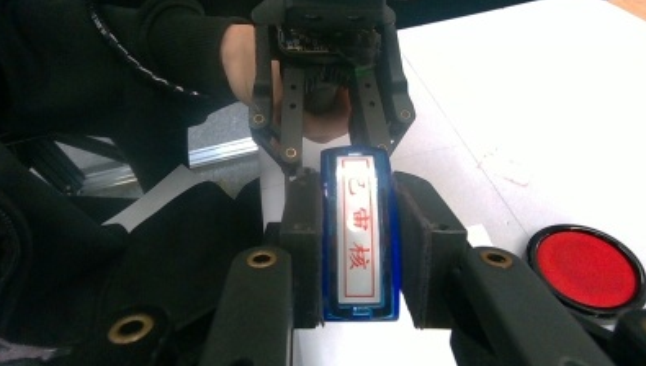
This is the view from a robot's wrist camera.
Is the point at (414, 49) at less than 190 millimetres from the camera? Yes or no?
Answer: No.
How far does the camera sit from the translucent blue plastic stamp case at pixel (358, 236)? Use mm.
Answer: 92 millimetres.
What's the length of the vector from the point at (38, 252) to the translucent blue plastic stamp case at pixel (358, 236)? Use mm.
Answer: 270 millimetres.
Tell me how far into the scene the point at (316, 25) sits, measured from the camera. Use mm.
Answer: 160 millimetres.
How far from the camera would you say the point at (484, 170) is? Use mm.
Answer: 314 millimetres.
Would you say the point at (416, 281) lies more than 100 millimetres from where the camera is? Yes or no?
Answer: No.
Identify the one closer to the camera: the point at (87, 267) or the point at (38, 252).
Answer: The point at (38, 252).
